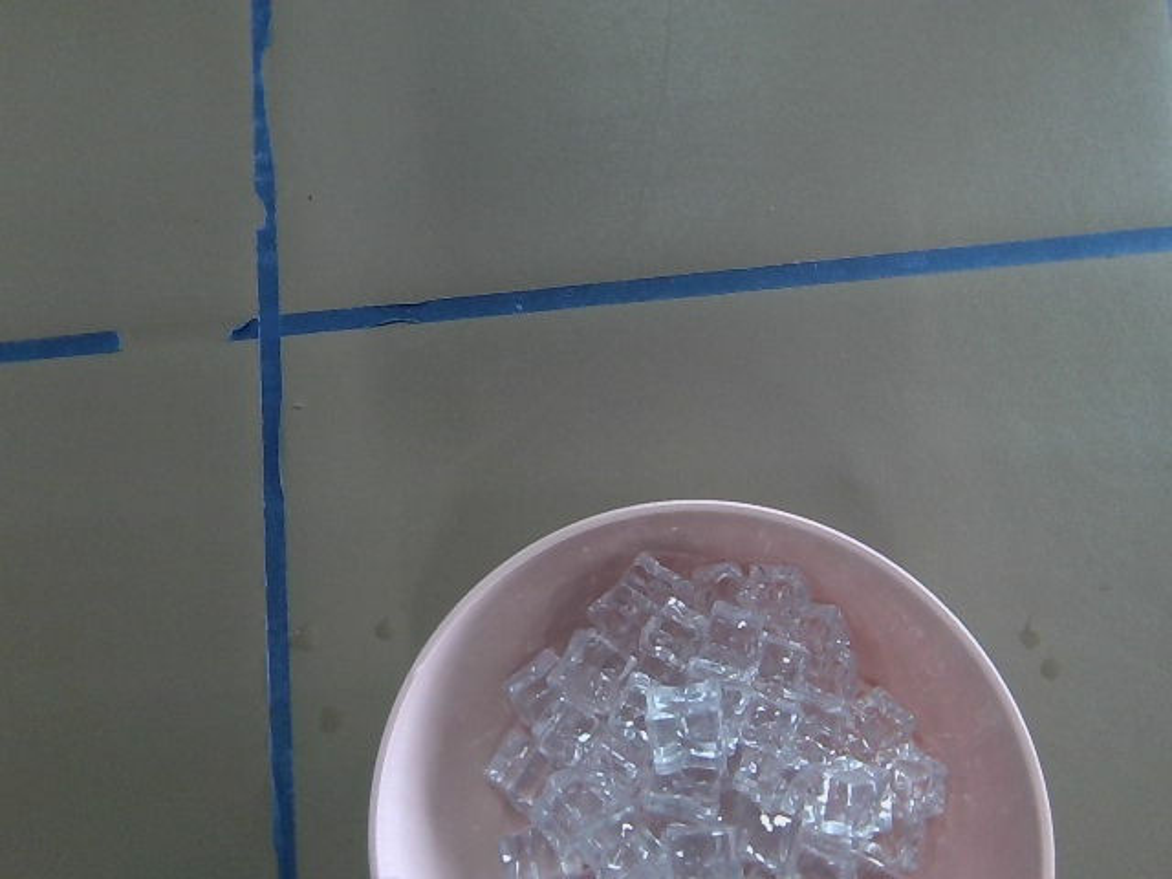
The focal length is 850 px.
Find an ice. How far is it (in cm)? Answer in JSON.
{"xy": [592, 669], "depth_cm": 31.5}
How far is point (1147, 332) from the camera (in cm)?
34.8
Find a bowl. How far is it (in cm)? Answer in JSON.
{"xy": [436, 819], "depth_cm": 29.9}
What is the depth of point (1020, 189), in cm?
35.8
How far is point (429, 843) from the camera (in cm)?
29.2
